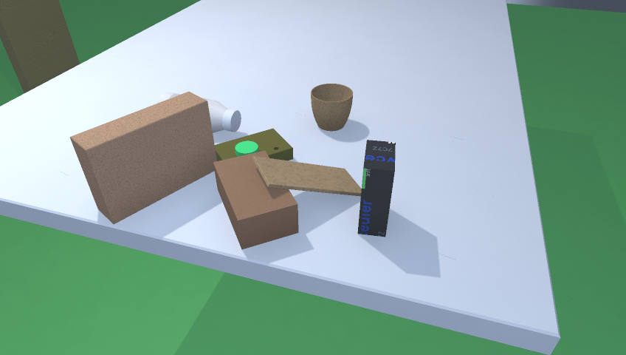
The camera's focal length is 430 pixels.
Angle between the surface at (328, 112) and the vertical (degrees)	6
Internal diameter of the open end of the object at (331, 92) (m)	0.056
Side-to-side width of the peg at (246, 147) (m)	0.028
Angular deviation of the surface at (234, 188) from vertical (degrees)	90
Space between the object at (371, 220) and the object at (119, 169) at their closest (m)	0.186
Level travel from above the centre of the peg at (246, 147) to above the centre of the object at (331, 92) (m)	0.148
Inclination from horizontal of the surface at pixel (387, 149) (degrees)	0
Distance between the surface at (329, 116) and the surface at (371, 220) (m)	0.206
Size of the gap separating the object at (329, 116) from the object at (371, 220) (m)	0.152
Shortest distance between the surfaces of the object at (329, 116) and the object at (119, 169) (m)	0.154
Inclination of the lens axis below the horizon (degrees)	37
